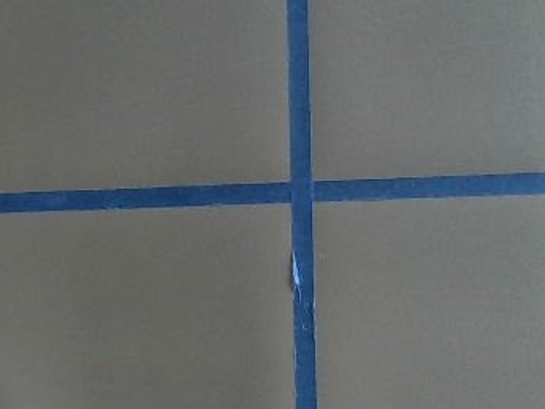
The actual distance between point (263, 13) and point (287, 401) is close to 18.7 cm.
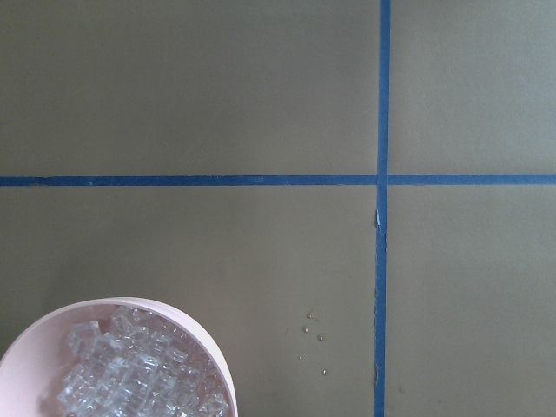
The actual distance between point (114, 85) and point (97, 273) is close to 18.9 cm.
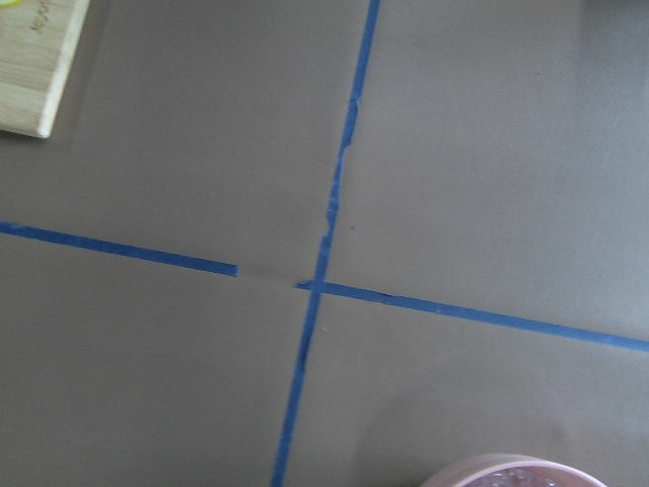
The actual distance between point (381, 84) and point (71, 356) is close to 36.5 cm.
